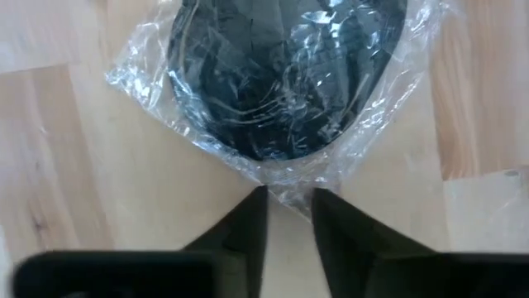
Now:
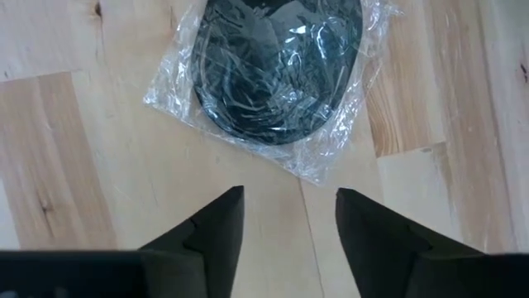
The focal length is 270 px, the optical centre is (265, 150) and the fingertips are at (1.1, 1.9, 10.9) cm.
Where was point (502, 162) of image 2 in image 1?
out of view
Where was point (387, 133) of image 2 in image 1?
[459, 151]
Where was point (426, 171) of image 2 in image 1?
[510, 198]
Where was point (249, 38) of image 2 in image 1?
[246, 18]
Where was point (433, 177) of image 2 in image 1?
[518, 205]
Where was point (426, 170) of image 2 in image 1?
[508, 197]
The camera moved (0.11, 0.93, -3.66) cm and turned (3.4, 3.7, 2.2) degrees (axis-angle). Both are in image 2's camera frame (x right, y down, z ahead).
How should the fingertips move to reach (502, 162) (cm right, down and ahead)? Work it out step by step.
In image 1: out of view, so can't triangulate
Depth by eye ≈ 15.8 cm
Right of the camera = (x - centre x) × depth / focal length = (502 - 265) × 15.8 / 270 = 13.9 cm
Down from the camera = (y - centre y) × depth / focal length = (162 - 150) × 15.8 / 270 = 0.7 cm
Offset = (right, down, depth) - fingertips = (13.9, 0.7, 15.8) - (1.1, 1.9, 10.9) = (12.8, -1.2, 4.9) cm
Between the fingers? no
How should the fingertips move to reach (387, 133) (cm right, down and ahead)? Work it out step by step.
In image 1: (459, 151)
Lens distortion: small
Without the rotation = (459, 151) rotated by (-3.4, -3.7, -2.2) degrees = (434, 160)
Shift in x = 434 - 387 = 47 px
Pixels from centre = 434 - 265 = 169 px
Depth = (focal length × move right - pixels from centre × move ahead) / shift = (270 × 0.11 - 169 × (-3.66)) / 47 = (29.7 - (-618.54)) / 47 = 648.24 / 47 = 13.8 cm
Right of the camera = (x - centre x) × depth / focal length = (387 - 265) × 13.8 / 270 = 6.2 cm
Down from the camera = (y - centre y) × depth / focal length = (133 - 150) × 13.8 / 270 = -0.9 cm
Offset = (right, down, depth) - fingertips = (6.2, -0.9, 13.8) - (1.1, 1.9, 10.9) = (5.1, -2.8, 2.9) cm
Between the fingers? no
